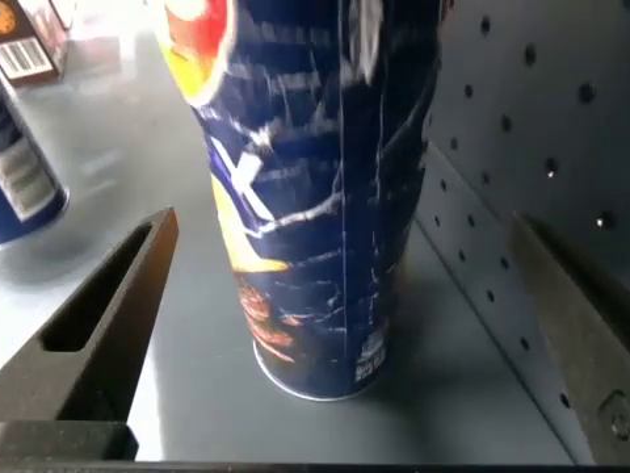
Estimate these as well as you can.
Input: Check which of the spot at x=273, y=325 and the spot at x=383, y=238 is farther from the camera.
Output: spot at x=273, y=325
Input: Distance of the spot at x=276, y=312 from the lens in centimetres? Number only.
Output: 13.5
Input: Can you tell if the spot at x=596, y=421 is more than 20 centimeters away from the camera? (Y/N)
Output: N
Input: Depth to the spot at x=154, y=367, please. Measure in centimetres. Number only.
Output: 20.9
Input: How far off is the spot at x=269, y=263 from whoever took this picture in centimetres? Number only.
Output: 11.6
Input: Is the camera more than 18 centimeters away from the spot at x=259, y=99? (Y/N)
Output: N
